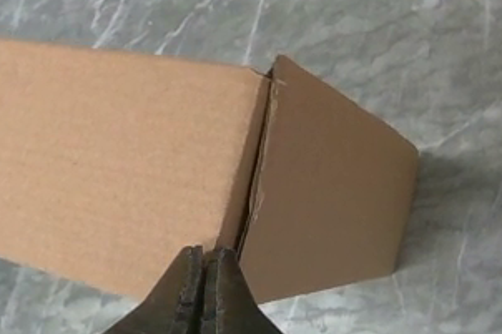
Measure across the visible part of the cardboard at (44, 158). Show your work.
Actual size: about 6.2 cm
Edges: (35, 267), (55, 45)
Apparent size = sqrt((55 - 35)^2 + (267 - 45)^2) = 223 px
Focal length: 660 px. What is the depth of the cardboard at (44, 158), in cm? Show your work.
Distance = focal length * actual size / apparent size = 660 * 6.2 / 223 = 18.3 cm
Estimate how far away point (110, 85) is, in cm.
17.3
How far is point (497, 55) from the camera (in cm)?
30.9
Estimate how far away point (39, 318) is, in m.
0.40
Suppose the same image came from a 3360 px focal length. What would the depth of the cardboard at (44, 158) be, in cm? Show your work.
Distance = focal length * actual size / apparent size = 3360 * 6.2 / 223 = 93.4 cm
